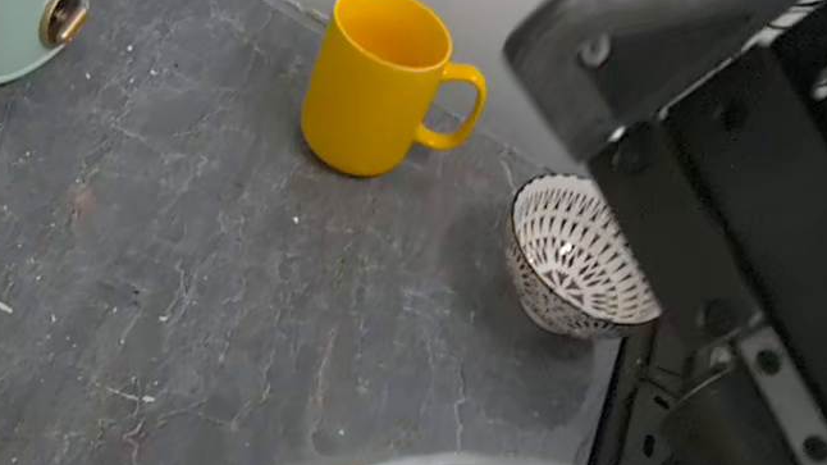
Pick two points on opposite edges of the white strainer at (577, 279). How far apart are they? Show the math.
Actual size ≈ 10.8 cm
Edge pixels: (529, 181), (606, 336)
Size in pixels = √((606 − 529)² + (336 − 181)²) = 173 px
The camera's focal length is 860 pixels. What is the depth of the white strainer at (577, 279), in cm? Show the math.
Depth = focal length × actual size / size in pixels = 860 × 10.8 / 173 = 53.7 cm
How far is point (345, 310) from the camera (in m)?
0.525
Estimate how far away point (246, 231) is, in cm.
54.0
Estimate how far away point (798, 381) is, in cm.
18.9
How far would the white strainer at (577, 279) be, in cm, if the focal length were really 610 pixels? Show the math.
Depth = focal length × actual size / size in pixels = 610 × 10.8 / 173 = 38.1 cm
